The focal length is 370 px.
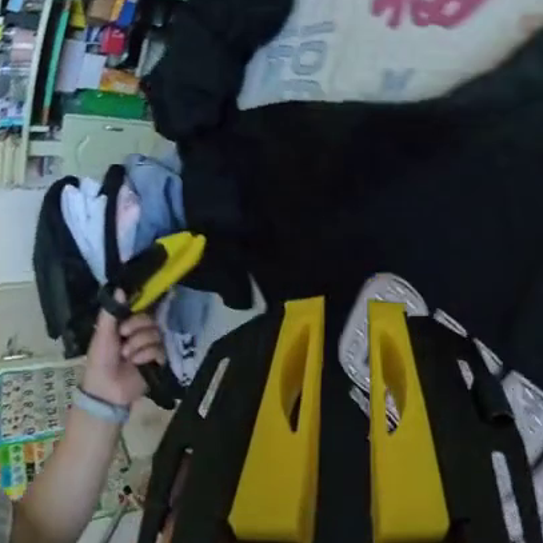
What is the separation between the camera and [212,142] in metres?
0.48

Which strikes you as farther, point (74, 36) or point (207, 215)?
point (74, 36)

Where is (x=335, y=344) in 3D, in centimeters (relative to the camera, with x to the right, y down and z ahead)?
(5.7, 6.6, 33.0)

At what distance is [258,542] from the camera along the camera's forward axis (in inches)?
2.22

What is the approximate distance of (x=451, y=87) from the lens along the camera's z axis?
234 millimetres

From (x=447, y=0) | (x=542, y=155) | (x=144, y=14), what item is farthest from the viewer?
(x=144, y=14)

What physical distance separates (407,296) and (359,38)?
9.75 inches

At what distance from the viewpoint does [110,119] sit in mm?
2054

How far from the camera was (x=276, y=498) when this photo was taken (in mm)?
61

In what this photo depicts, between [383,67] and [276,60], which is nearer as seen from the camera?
[383,67]

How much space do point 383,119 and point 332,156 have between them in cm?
6.0

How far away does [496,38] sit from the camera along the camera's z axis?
20.0 centimetres

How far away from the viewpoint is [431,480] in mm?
58

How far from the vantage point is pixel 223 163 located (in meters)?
0.48

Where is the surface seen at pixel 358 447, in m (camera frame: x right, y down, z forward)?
(0.071, 0.152, 0.295)

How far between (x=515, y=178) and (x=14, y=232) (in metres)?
3.01

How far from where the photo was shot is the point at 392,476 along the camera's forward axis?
0.06 meters

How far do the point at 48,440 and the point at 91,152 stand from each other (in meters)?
1.54

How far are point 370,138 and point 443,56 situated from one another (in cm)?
8.6

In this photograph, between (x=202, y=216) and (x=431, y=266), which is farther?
(x=202, y=216)

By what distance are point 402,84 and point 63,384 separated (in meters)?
2.23

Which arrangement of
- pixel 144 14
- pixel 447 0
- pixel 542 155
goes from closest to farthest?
pixel 542 155 < pixel 447 0 < pixel 144 14

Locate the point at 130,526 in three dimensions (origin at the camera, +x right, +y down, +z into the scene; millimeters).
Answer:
(-631, 1007, 1286)
